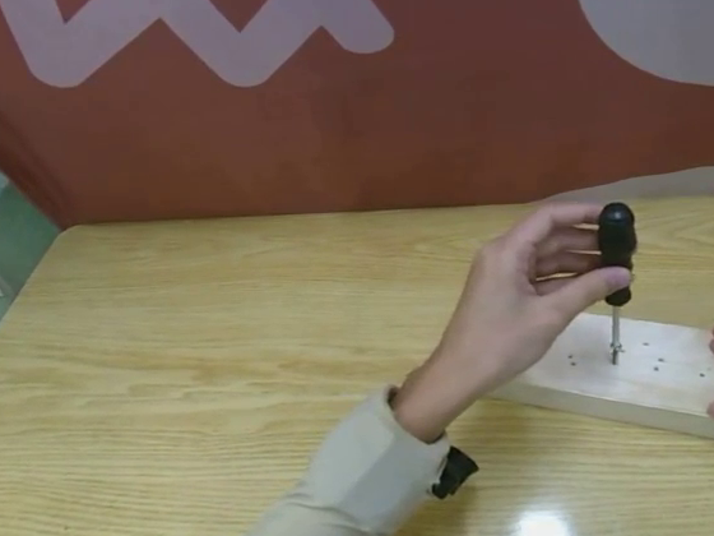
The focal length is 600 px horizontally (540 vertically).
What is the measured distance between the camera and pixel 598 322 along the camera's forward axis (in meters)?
0.452

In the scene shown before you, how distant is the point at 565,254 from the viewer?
1.151 feet

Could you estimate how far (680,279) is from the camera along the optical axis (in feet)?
1.673

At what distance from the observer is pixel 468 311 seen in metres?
0.325

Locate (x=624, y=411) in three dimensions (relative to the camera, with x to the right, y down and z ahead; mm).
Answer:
(201, 120, 433)

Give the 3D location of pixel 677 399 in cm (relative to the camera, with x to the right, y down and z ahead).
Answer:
(22.6, 10.3, 40.2)

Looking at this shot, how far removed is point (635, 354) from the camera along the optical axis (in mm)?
433

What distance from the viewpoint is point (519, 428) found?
45.2 cm

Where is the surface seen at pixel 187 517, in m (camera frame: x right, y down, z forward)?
(-0.126, 0.210, 0.478)

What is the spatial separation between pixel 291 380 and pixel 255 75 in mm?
283

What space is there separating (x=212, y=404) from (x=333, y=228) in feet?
0.772

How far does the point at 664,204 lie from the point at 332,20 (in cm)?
38.1

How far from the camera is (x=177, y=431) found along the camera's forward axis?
530mm

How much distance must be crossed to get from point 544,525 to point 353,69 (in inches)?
15.67

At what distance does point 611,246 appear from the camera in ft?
1.040

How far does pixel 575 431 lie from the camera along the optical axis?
17.46 inches
